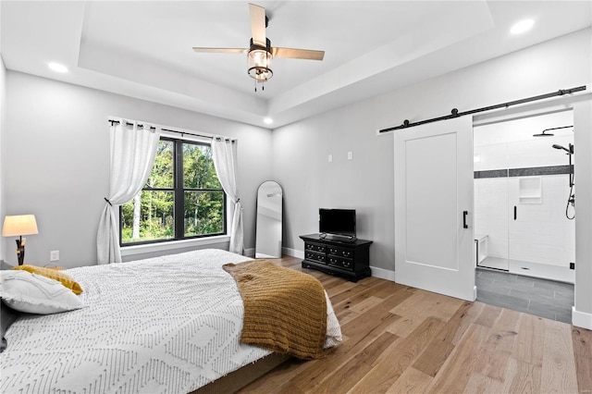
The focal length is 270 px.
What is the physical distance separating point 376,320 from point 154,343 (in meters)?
1.98

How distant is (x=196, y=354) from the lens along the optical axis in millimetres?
1414

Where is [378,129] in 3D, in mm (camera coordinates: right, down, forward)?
(1213, -983, 3928)

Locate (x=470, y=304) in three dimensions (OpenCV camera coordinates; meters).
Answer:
(1.89, 1.17, 2.91)

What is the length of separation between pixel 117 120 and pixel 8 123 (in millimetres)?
1054

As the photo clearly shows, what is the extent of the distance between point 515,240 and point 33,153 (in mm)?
6950

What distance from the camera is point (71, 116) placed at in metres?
3.37

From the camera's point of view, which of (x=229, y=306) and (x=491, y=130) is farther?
(x=491, y=130)

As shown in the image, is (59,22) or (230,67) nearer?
(59,22)

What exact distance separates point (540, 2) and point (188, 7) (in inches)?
117

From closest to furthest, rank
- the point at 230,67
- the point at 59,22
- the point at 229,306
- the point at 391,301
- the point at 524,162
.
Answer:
the point at 229,306 → the point at 59,22 → the point at 391,301 → the point at 230,67 → the point at 524,162

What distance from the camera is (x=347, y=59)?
3.45 metres

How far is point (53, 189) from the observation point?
3240mm

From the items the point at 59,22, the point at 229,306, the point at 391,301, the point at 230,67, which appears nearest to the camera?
the point at 229,306

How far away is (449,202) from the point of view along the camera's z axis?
320 centimetres

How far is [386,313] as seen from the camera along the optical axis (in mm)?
2705

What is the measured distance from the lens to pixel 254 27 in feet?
7.14

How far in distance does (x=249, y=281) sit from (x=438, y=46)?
2903mm

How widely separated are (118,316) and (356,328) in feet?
6.11

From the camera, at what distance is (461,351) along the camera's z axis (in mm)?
2049

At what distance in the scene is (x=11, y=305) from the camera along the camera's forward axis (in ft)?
4.53

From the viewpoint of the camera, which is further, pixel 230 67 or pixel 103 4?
pixel 230 67

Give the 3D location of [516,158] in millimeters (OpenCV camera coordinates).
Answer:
(3688, -642, 4480)
